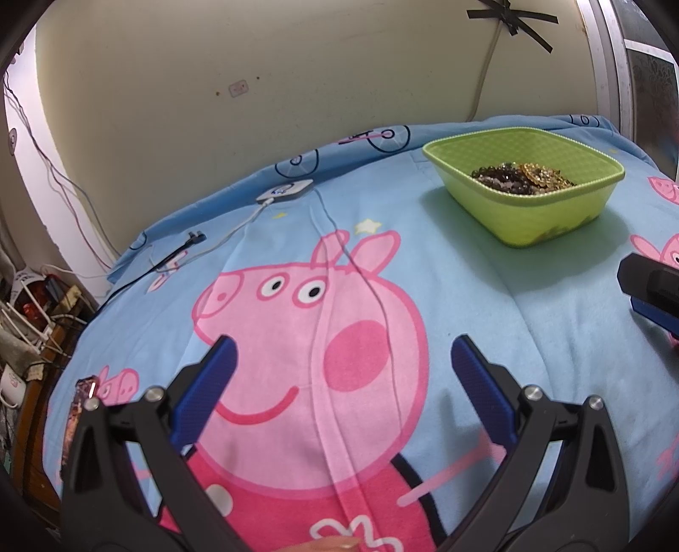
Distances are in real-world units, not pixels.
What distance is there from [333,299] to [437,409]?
0.11m

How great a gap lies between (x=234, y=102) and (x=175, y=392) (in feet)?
1.47

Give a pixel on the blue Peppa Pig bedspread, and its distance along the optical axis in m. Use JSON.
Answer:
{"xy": [340, 323], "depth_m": 0.173}

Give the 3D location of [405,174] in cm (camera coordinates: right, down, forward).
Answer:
(8.4, -12.6, 32.8)

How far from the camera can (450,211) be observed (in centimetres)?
23.2

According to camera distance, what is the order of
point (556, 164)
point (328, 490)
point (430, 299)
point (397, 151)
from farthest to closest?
point (397, 151) → point (556, 164) → point (430, 299) → point (328, 490)

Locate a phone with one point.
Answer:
[79,408]

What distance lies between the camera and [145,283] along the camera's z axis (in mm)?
351

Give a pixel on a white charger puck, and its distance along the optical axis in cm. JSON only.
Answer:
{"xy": [284, 191], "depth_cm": 39.3}

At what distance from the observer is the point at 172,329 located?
0.747 feet

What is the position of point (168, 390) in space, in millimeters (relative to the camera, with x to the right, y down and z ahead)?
(-57, 40, 65)

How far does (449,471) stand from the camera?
0.08 metres

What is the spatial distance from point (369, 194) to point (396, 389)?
24.3cm

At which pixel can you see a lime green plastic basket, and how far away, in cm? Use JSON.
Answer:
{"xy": [548, 212], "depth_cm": 13.2}

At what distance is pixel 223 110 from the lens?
357mm

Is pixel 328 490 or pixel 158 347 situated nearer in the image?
pixel 328 490

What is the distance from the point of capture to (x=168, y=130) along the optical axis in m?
0.36

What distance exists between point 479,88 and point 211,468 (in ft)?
1.90

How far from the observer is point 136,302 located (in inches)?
12.18

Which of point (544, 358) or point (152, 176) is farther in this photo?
point (152, 176)

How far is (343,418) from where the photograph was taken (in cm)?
12.1
